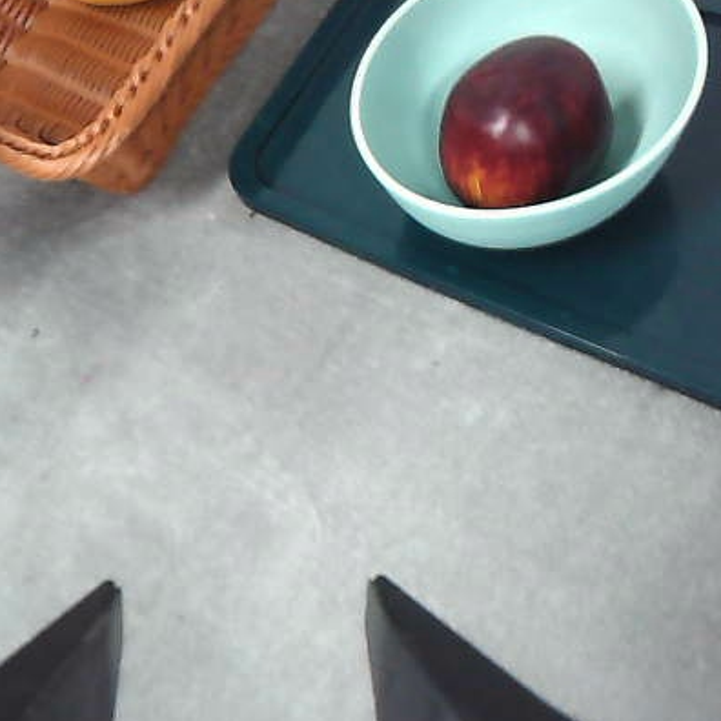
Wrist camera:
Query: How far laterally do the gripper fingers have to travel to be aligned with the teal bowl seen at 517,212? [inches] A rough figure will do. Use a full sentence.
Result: The side-to-side move that centers the gripper on the teal bowl seen at 517,212 is 4 in to the right.
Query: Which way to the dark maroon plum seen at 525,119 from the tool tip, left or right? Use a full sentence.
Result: From the hand's current position, the dark maroon plum seen at 525,119 is to the right.
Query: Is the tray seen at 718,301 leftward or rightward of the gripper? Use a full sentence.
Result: Measured against the claw, the tray seen at 718,301 lies right.
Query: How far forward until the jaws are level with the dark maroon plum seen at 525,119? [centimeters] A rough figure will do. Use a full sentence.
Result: The along-axis distance from the fingertips to the dark maroon plum seen at 525,119 works out to 20 cm.
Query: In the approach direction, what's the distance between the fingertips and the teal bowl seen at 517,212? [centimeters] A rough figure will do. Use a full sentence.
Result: Only counting the approach direction, the teal bowl seen at 517,212 is forward of the fingertip plane by 17 cm.
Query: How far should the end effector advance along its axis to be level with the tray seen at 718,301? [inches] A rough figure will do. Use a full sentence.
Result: The approach-axis offset between the TCP and the tray seen at 718,301 is 7 in.
